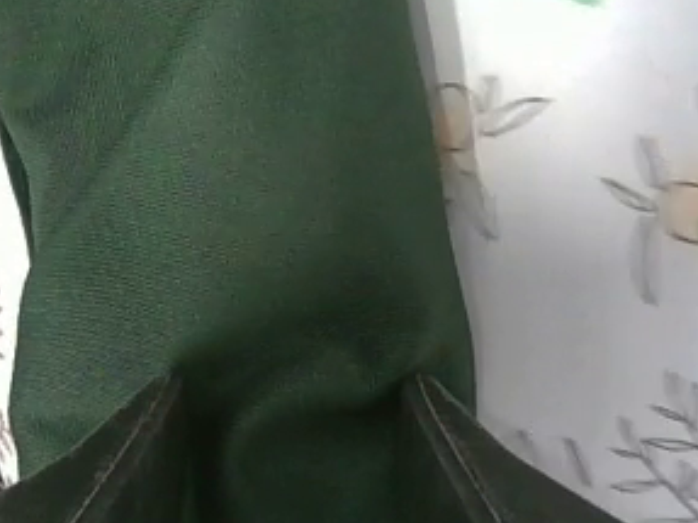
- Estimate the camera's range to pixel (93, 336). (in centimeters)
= 14.6
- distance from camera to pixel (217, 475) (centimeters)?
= 14.0
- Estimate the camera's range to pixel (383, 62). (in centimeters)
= 13.1
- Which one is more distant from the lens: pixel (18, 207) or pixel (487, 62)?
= pixel (18, 207)
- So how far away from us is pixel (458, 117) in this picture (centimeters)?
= 14.2
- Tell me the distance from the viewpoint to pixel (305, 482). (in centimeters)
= 14.0
